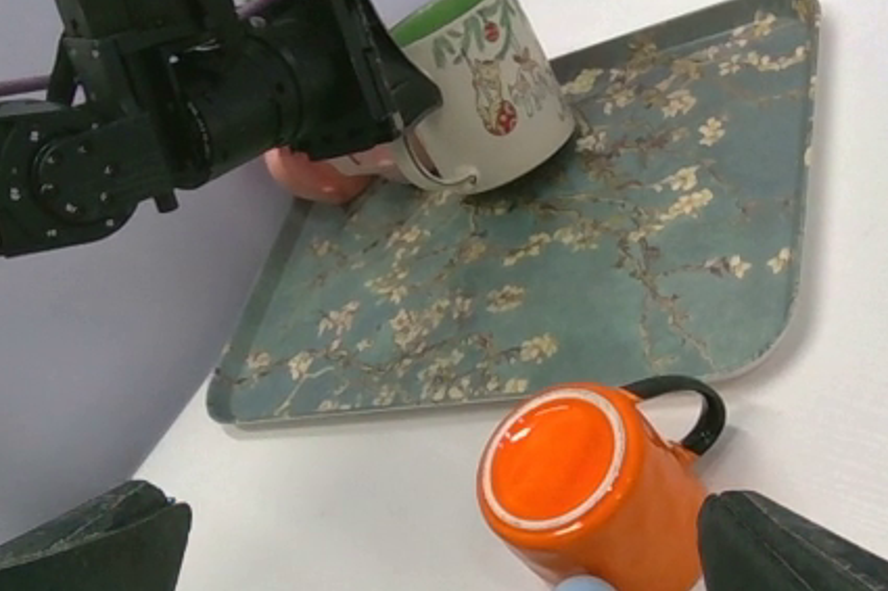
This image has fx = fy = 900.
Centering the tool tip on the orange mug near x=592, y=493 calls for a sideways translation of 60 mm right.
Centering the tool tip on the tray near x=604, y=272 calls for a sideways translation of 94 mm right.
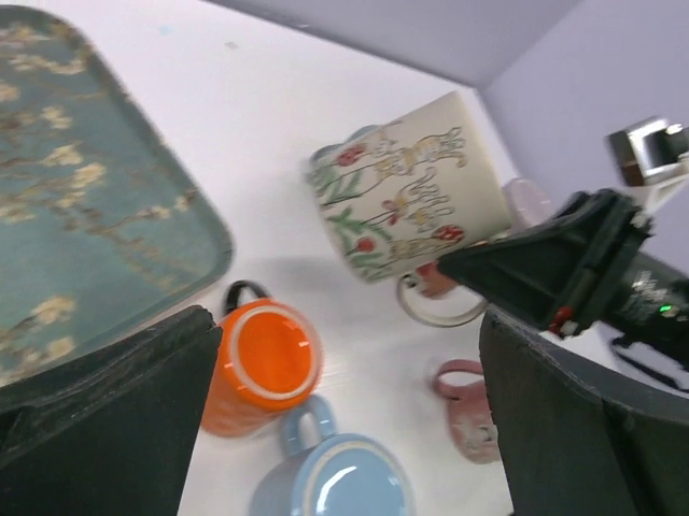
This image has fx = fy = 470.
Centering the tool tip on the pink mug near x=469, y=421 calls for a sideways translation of 119 mm right.
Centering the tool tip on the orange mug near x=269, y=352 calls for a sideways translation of 61 mm left.
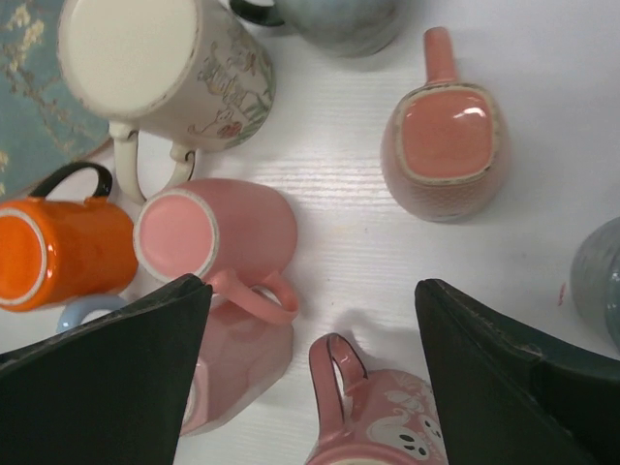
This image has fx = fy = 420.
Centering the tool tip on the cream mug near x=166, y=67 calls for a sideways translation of 83 mm left.
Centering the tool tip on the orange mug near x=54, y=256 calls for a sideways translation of 182 mm left.
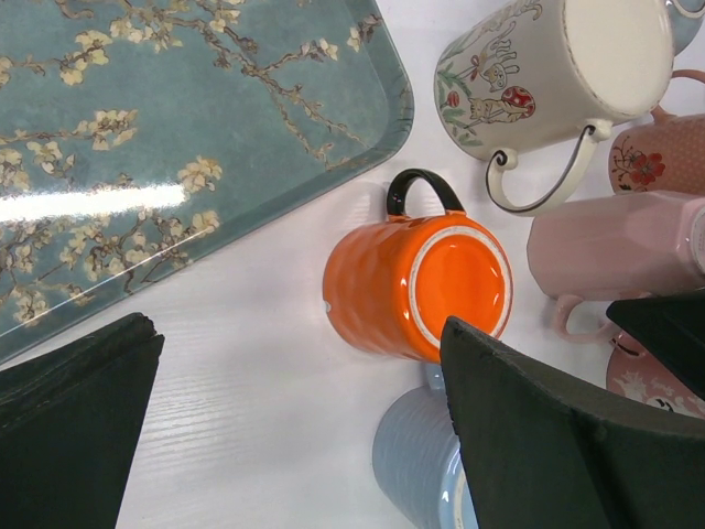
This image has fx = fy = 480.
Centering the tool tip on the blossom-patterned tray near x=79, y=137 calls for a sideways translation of 122 mm left.
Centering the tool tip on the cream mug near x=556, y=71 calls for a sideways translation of 142 mm right.
